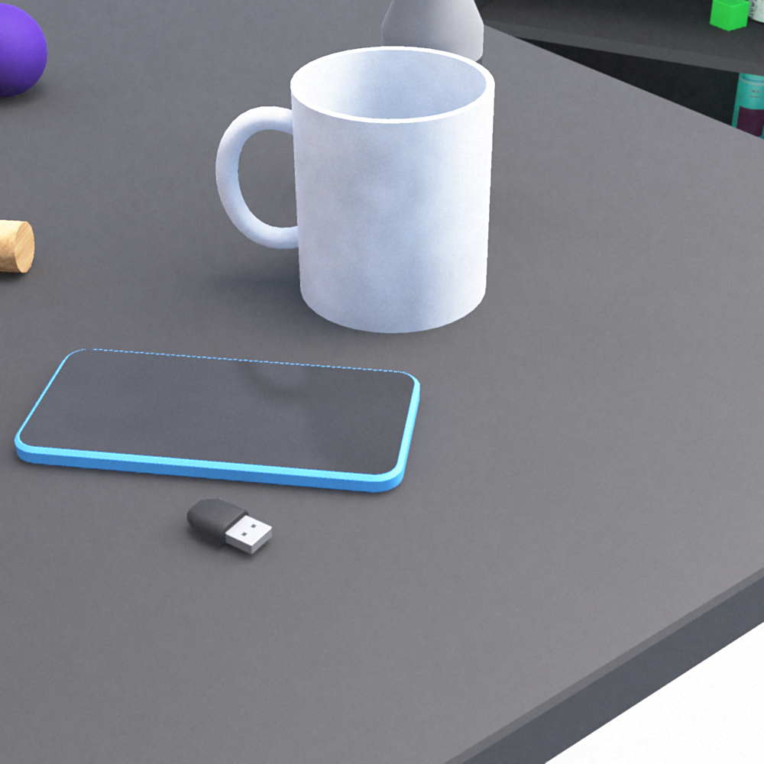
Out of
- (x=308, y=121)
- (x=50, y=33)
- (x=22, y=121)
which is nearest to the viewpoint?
(x=308, y=121)

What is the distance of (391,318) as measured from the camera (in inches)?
23.19

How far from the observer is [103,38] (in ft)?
3.011

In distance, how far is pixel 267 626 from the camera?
1.445ft

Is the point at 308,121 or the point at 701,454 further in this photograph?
the point at 308,121

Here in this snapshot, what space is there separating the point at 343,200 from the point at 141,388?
0.117 meters

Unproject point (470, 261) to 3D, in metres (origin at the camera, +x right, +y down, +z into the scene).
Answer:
(0.040, -0.054, 0.592)

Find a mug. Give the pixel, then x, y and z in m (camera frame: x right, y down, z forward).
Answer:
(380, 186), at (0.000, -0.083, 0.553)

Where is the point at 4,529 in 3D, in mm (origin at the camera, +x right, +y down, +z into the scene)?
(-139, 54, 483)

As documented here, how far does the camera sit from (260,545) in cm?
46.9

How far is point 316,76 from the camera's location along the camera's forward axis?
23.46 inches

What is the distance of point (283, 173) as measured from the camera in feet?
2.408

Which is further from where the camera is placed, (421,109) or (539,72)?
(539,72)

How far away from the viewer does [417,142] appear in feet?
1.781

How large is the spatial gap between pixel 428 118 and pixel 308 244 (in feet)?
0.289

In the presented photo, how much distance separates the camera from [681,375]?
1.848 feet

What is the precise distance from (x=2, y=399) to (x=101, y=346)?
5.3cm

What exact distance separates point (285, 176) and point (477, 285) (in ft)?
0.569
